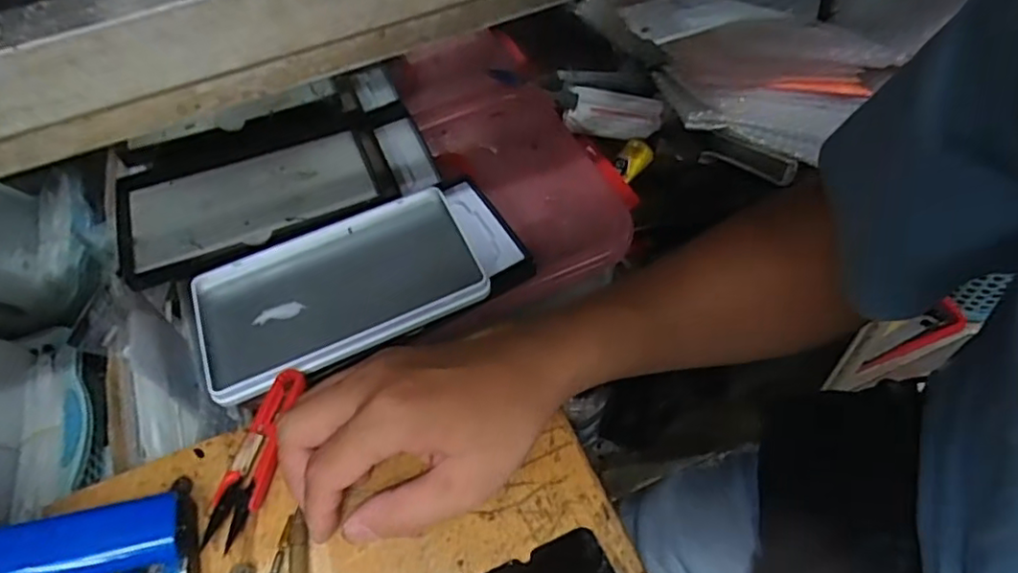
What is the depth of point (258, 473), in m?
0.330
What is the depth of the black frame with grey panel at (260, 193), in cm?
45.9
